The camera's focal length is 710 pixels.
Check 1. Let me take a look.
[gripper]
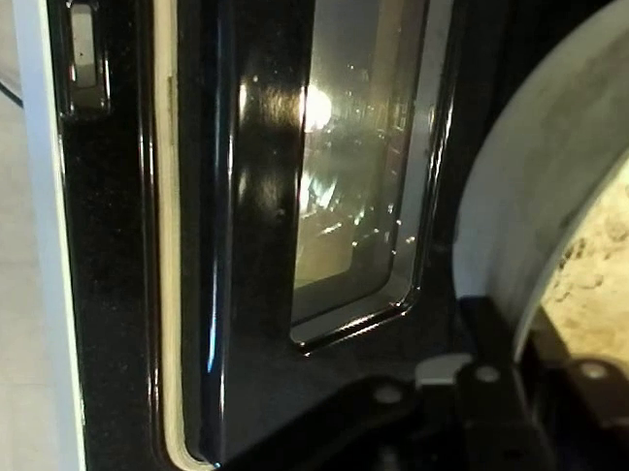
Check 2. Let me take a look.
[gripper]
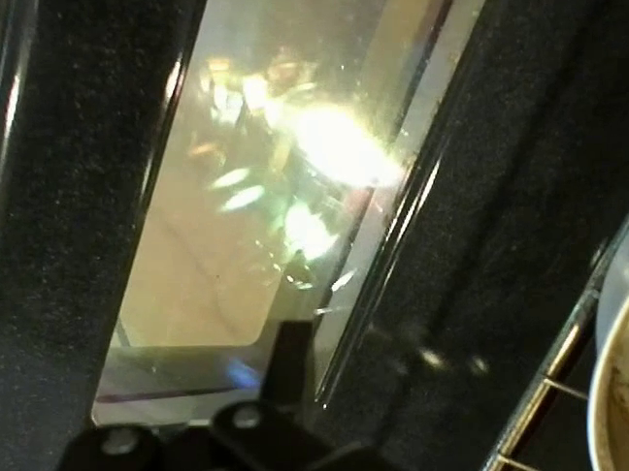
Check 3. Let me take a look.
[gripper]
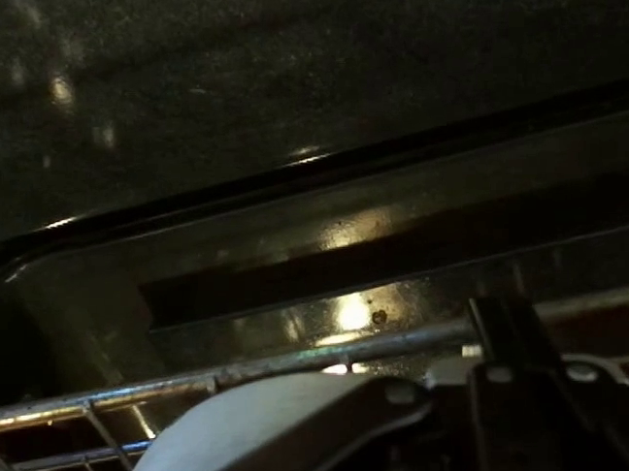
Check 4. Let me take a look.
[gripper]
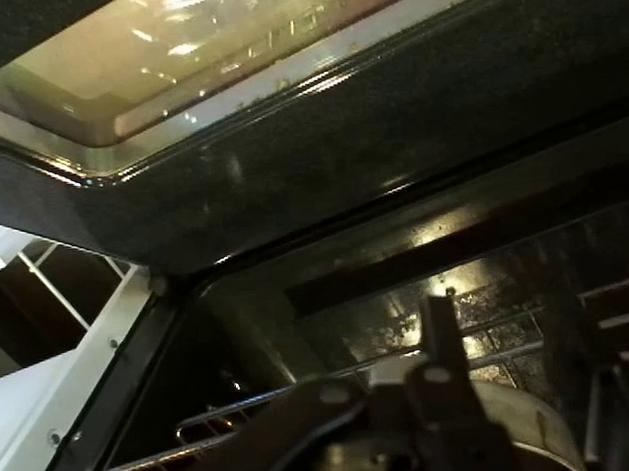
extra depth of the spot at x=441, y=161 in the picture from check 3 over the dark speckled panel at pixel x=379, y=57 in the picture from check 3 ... 0.114 m
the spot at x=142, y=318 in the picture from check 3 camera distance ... 0.547 m
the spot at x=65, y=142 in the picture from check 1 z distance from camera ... 0.396 m
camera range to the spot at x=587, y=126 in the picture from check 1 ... 0.143 m
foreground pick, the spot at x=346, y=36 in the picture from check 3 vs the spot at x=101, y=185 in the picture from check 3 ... the spot at x=346, y=36 in the picture from check 3
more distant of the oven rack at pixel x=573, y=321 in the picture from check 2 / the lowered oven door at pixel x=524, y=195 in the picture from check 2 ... the lowered oven door
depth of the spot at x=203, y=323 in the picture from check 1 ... 0.468 m
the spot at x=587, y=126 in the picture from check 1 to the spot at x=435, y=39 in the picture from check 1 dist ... 0.395 m
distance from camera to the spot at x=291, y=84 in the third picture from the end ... 0.365 m
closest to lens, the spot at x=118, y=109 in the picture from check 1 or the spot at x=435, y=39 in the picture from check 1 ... the spot at x=118, y=109 in the picture from check 1
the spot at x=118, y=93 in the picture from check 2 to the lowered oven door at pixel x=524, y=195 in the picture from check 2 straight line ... 0.240 m
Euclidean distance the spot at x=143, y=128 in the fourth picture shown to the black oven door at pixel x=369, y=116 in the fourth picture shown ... 0.166 m
